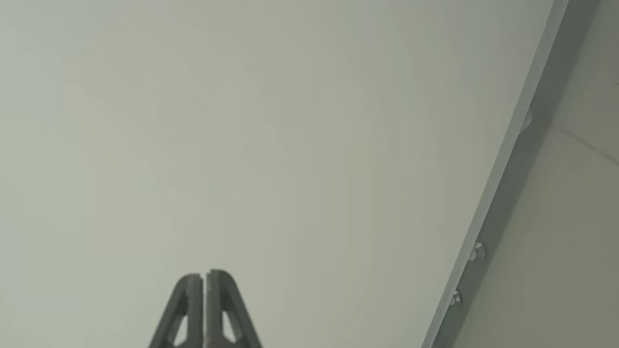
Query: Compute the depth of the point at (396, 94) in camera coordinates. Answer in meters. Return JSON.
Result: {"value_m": 0.711}
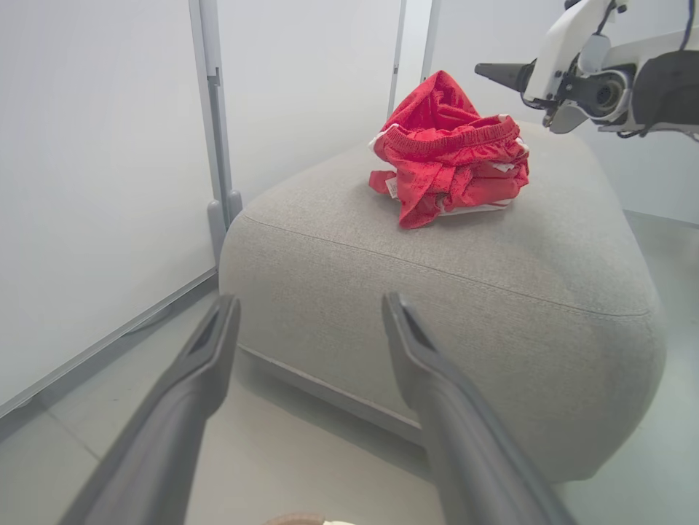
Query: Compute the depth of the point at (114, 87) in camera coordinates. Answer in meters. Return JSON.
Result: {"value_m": 0.539}
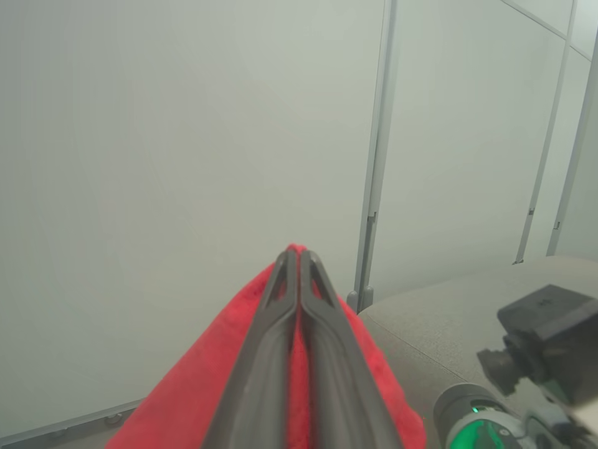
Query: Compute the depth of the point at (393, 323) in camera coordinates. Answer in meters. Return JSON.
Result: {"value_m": 0.633}
